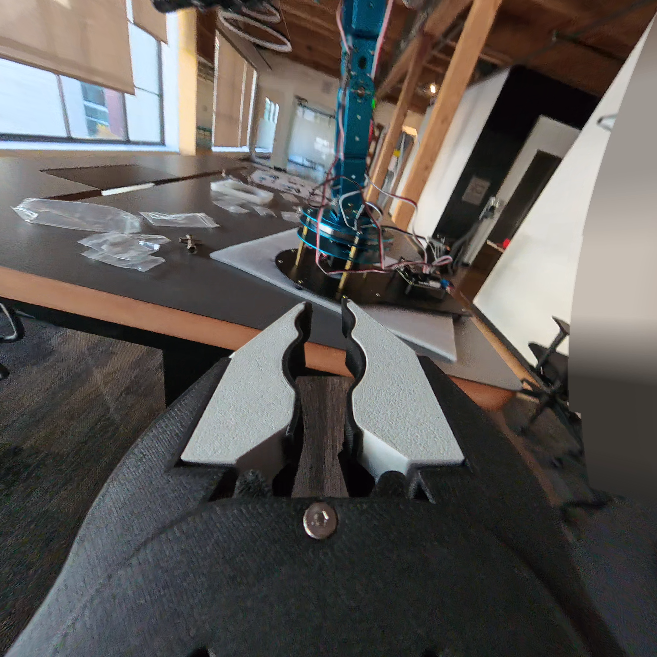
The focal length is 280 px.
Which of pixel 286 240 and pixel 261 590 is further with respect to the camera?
pixel 286 240

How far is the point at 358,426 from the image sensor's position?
7.1 centimetres

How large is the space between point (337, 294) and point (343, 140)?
157 mm

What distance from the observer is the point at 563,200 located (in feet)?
8.805

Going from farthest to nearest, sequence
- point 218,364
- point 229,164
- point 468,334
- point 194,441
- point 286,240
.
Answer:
1. point 229,164
2. point 286,240
3. point 468,334
4. point 218,364
5. point 194,441

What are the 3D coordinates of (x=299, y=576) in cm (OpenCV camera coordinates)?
(-0.5, 3.9, 4.4)

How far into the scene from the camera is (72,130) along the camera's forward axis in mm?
3738

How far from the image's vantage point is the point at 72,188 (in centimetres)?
40.5

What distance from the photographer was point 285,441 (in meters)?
0.071

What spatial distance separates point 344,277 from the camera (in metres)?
0.333

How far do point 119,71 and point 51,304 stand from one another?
19.551 feet

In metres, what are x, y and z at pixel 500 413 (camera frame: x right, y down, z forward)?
(1.224, 0.609, 1.966)

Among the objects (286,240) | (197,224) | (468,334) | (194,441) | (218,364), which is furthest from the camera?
(286,240)

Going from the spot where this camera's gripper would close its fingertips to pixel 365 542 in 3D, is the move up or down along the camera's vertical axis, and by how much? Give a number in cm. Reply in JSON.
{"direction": "down", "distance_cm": 5.1}

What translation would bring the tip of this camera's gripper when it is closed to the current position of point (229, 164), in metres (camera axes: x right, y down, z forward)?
(-0.378, -0.616, 0.904)

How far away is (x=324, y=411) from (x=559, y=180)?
3310 millimetres

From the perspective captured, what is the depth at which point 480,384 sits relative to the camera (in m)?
0.276

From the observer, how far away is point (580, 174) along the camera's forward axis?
2575 millimetres

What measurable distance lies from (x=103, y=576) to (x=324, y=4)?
7.175 metres

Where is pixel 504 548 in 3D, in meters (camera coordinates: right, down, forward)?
(0.030, 0.038, 0.048)

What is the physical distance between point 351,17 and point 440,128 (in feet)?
10.158

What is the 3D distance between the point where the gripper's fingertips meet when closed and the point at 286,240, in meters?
0.351

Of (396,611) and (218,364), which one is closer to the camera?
(396,611)

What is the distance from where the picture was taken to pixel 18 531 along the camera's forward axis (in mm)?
827

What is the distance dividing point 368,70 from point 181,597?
34.7 centimetres

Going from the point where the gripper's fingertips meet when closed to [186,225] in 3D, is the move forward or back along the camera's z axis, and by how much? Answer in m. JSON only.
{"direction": "forward", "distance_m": 0.247}
